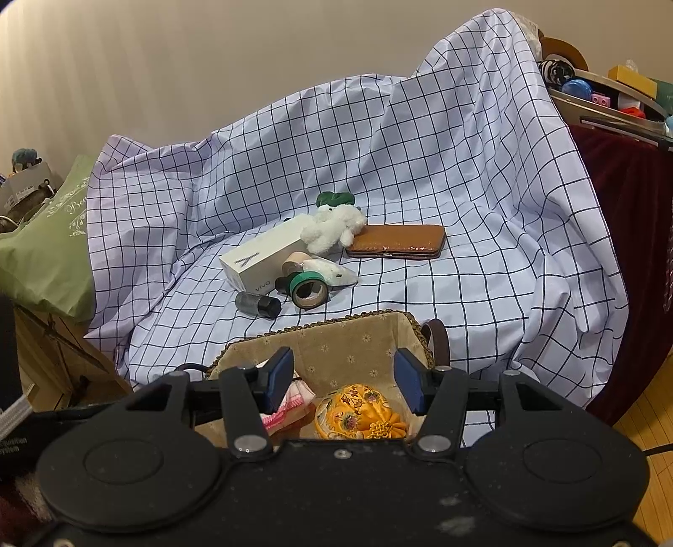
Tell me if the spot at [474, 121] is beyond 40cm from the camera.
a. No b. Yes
b.
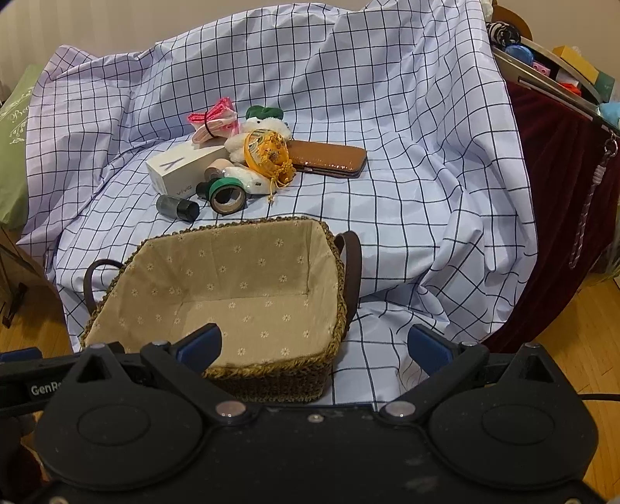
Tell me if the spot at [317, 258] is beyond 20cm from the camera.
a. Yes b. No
a.
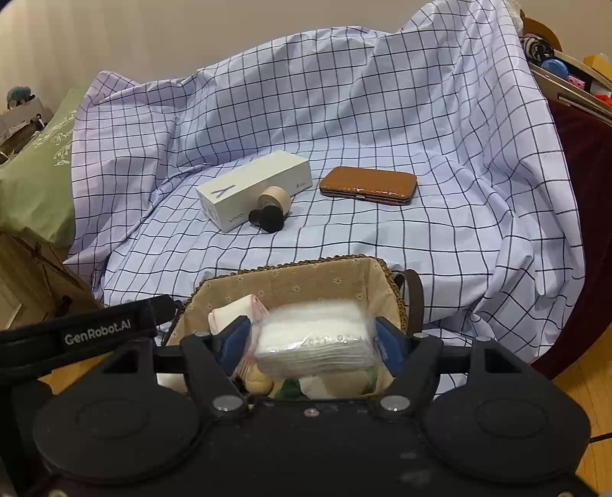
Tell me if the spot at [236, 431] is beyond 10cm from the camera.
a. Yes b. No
b.
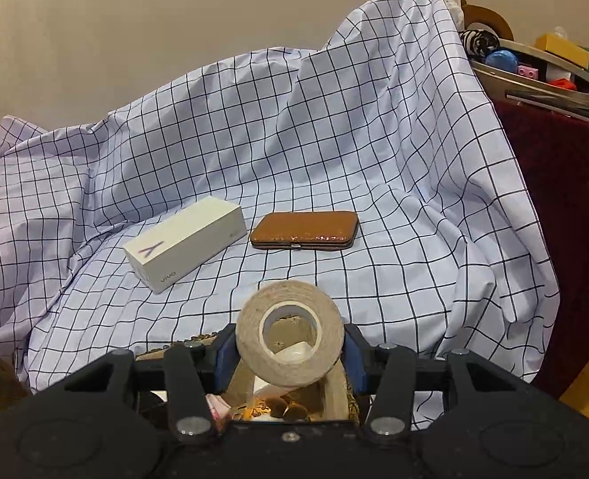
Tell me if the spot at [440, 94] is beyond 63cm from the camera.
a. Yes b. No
b.
